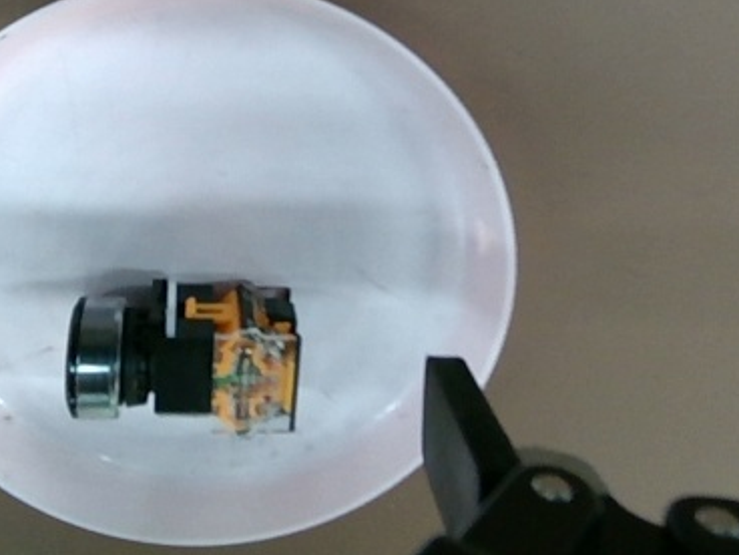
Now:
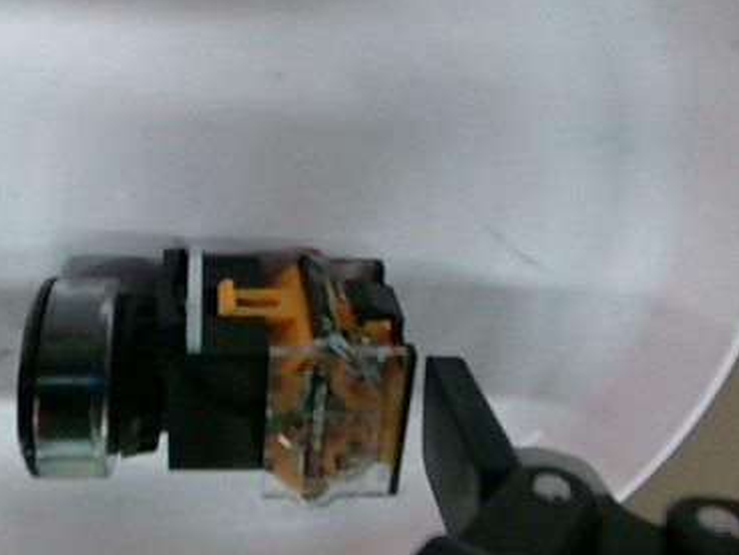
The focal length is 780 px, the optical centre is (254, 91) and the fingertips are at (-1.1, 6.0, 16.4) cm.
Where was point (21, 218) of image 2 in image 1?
[65, 259]
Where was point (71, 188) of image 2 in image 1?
[97, 241]
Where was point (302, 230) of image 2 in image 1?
[239, 269]
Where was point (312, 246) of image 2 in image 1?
[246, 278]
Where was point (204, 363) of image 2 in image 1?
[176, 345]
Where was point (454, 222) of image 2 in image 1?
[336, 265]
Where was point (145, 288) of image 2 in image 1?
[141, 303]
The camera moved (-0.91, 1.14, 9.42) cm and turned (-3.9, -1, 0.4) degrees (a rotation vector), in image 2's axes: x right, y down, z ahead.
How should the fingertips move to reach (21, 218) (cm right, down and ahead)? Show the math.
Match in image 1: (65, 259)
Lens distortion: small
Corrected for the turn = (65, 259) rotated by (3.9, 1, -0.4) degrees = (83, 205)
Shift in x = 83 - 21 = 62 px
Pixels from centre = 83 - 254 = -171 px
Depth = (focal length * move right - pixels from centre * move ahead) / shift = (780 * (-0.91) - (-171) * 9.42) / 62 = (-709.8 - (-1610.82)) / 62 = 901.02 / 62 = 14.5 cm
Right of the camera = (x - centre x) * depth / focal length = (21 - 254) * 14.5 / 780 = -4.3 cm
Down from the camera = (y - centre y) * depth / focal length = (218 - 91) * 14.5 / 780 = 2.4 cm
From the fingertips = (right, down, depth) - fingertips = (-4.3, 2.4, 14.5) - (-1.1, 6.0, 16.4) = (-3.2, -3.6, -1.9) cm
If I closed now, would that point be between the fingertips? no
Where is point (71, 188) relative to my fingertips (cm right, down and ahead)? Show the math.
Match in image 1: (97, 241)
Lens distortion: small
Corrected for the turn = (97, 241) rotated by (3.9, 1, -0.4) degrees = (114, 187)
Shift in x = 114 - 71 = 43 px
Pixels from centre = 114 - 254 = -140 px
Depth = (focal length * move right - pixels from centre * move ahead) / shift = (780 * (-0.91) - (-140) * 9.42) / 43 = (-709.8 - (-1318.8)) / 43 = 609 / 43 = 14.2 cm
Right of the camera = (x - centre x) * depth / focal length = (71 - 254) * 14.2 / 780 = -3.3 cm
Down from the camera = (y - centre y) * depth / focal length = (188 - 91) * 14.2 / 780 = 1.8 cm
From the fingertips = (right, down, depth) - fingertips = (-3.3, 1.8, 14.2) - (-1.1, 6.0, 16.4) = (-2.2, -4.2, -2.2) cm
If I closed now, would that point be between the fingertips? no
